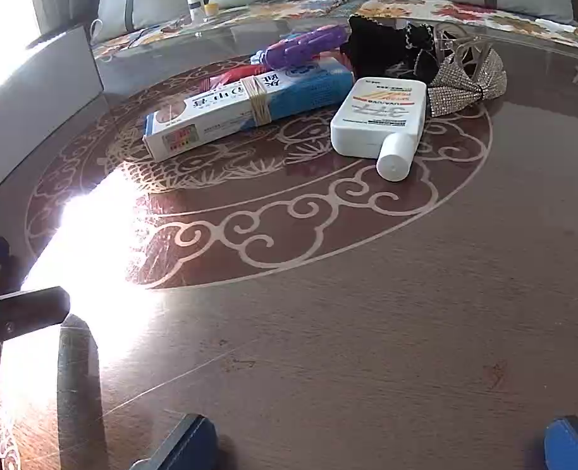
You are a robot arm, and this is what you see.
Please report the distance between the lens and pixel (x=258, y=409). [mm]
The camera is 116 mm from pixel (x=258, y=409).
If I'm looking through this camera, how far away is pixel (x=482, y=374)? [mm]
Close to 108 mm.
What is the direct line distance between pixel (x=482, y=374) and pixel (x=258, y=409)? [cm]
Roughly 7.4 cm.
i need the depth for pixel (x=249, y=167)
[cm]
About 22.0 cm.
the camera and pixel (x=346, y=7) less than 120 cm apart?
yes
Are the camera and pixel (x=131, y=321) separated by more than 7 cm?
yes
